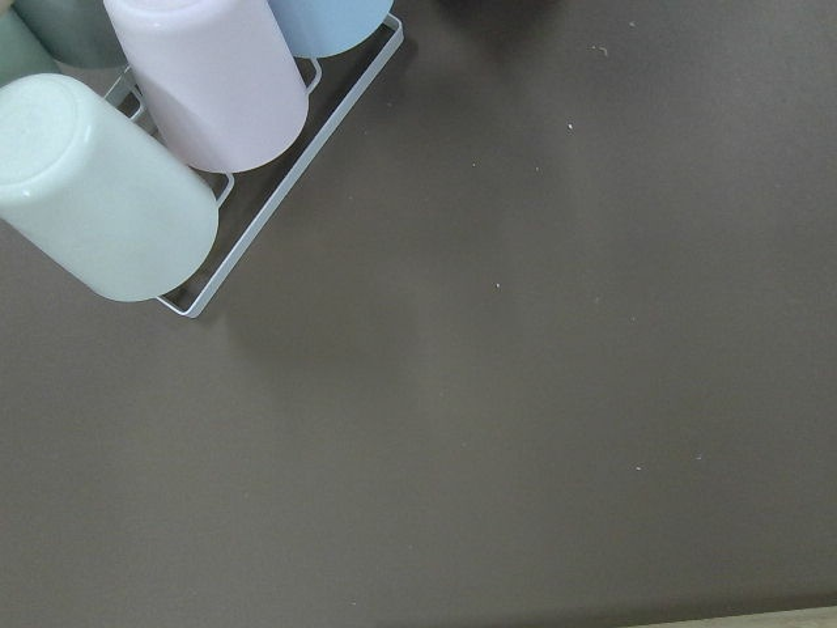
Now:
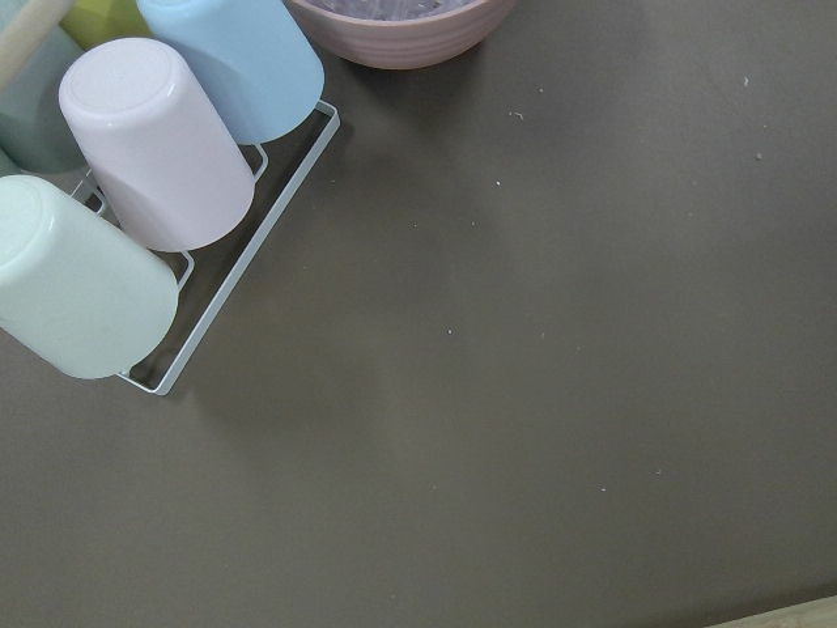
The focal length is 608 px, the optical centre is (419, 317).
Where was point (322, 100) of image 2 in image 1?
[390, 13]
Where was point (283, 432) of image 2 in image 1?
[313, 370]
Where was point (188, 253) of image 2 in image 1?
[232, 174]
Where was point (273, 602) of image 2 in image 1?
[290, 537]
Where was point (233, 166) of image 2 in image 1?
[287, 85]
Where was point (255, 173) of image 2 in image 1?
[308, 86]
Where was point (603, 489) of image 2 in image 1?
[639, 468]
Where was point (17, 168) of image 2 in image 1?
[50, 58]
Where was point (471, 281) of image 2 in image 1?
[527, 233]
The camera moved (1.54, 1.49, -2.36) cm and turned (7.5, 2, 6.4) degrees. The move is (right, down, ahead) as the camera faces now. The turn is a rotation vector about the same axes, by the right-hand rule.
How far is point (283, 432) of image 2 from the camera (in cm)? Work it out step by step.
Match in image 1: (313, 370)
Lens distortion: small
With the camera's turn undone = (313, 370) rotated by (-7.5, -2, -6.4) degrees = (300, 465)
Disparity in y = 465 - 432 = 33 px
Pixels from centre = 465 - 317 = 148 px
Depth = (focal length * move down - pixels from centre * move ahead) / disparity = (608 * 1.49 - 148 * (-2.36)) / 33 = (905.92 - (-349.28)) / 33 = 1255.2 / 33 = 38.0 cm
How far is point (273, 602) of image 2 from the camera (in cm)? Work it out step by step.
Match in image 1: (290, 537)
Lens distortion: small
With the camera's turn undone = (290, 537) rotated by (-7.5, -2, -6.4) degrees = (291, 650)
Disparity in y = 650 - 602 = 48 px
Pixels from centre = 650 - 317 = 333 px
Depth = (focal length * move down - pixels from centre * move ahead) / disparity = (608 * 1.49 - 333 * (-2.36)) / 48 = (905.92 - (-785.88)) / 48 = 1691.8 / 48 = 35.2 cm
